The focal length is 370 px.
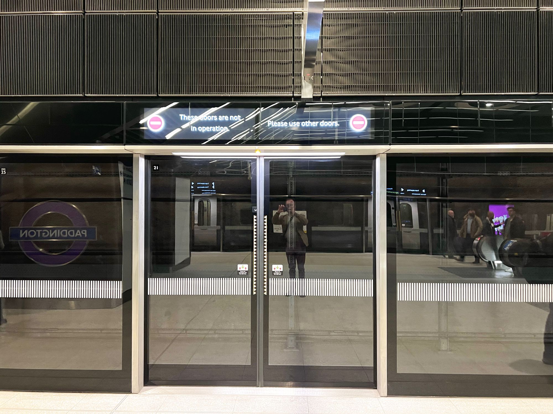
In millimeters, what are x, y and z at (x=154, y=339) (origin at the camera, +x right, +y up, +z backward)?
(-1259, -1368, -3783)

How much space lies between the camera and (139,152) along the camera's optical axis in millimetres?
3637

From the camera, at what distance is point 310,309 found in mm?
3740

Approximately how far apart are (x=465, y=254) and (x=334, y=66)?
2.29 meters

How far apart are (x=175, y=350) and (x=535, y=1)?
5.04 m

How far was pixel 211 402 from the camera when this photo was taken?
3.53 metres

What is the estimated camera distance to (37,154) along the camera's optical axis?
147 inches

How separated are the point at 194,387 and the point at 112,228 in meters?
1.83

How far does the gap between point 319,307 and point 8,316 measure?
3205 mm

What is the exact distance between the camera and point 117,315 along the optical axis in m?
3.73

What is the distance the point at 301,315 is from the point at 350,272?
661 mm

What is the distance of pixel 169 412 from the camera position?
3.37m

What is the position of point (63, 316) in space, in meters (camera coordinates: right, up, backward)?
(-2.19, -1.13, -3.77)

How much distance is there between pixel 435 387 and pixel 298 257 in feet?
6.13

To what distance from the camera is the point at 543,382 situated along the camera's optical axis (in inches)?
142

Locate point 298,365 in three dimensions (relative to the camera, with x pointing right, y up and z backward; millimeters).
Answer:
(225, -1625, -3738)

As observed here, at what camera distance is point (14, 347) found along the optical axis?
3.77 metres

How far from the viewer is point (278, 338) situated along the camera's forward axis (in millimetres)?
3746
